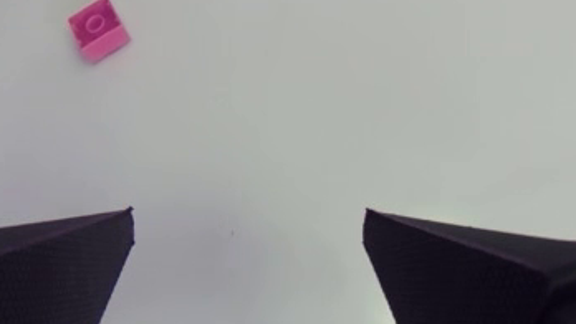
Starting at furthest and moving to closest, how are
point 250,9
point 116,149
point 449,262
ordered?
point 250,9, point 116,149, point 449,262

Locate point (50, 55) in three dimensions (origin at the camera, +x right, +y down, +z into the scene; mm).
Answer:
(-169, -74, 222)

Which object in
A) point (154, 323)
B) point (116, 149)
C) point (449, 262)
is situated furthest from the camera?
point (116, 149)

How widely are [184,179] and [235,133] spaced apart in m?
0.041

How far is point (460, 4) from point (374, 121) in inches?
5.05

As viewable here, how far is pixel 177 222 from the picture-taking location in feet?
0.675

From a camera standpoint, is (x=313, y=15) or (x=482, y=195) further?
(x=313, y=15)

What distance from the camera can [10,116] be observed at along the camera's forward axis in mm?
211

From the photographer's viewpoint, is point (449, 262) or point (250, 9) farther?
point (250, 9)

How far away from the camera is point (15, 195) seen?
20.0 cm

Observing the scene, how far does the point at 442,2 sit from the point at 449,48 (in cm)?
4.1

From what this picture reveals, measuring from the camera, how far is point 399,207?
0.216m

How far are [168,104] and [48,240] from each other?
0.563 feet

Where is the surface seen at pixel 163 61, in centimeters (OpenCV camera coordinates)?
(-8.0, -6.4, 22.6)

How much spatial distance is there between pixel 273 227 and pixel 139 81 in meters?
0.123

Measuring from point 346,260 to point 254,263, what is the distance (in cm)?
5.2

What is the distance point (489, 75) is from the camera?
0.240m

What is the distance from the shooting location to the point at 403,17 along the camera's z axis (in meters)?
0.245

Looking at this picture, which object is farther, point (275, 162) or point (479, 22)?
point (479, 22)

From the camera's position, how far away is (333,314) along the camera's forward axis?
200 millimetres

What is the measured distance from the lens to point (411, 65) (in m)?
0.237

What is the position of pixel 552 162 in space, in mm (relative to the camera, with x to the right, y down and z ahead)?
(195, 6, 228)

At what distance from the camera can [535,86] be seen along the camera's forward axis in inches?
9.48
